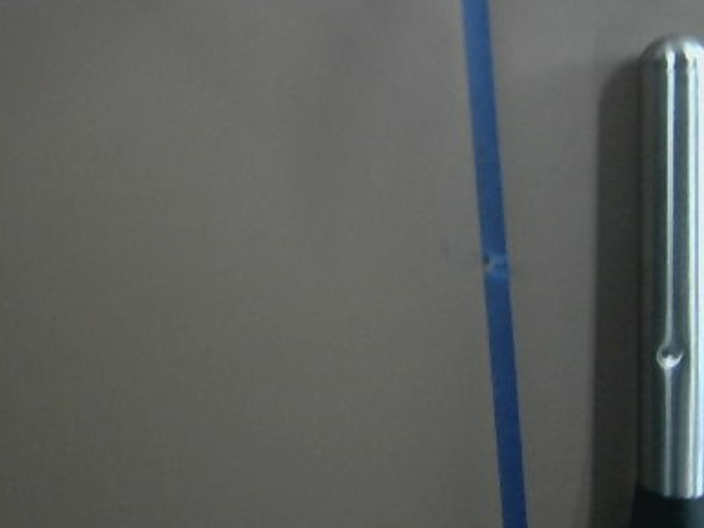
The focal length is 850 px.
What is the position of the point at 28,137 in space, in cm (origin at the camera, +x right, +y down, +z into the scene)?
(-12.1, -4.7, 30.4)

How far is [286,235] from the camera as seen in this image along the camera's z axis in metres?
0.322

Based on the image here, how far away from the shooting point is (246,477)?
34.0 centimetres

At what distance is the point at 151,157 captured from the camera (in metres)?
0.311

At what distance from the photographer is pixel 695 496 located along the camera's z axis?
0.349m

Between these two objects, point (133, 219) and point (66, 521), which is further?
point (66, 521)

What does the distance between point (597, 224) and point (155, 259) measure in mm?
170

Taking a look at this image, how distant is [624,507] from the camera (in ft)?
1.176

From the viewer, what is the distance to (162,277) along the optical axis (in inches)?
12.62

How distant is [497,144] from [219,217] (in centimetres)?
10.9

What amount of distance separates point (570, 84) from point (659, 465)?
152 millimetres

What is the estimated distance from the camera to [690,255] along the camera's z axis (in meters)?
0.334

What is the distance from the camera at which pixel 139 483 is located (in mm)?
336

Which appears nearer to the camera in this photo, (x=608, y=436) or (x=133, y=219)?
(x=133, y=219)

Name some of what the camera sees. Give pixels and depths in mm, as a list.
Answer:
- steel muddler [672, 323]: 340 mm

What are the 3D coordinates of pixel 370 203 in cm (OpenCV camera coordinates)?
(0.7, -2.3, 32.3)

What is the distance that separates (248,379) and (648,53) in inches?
7.69
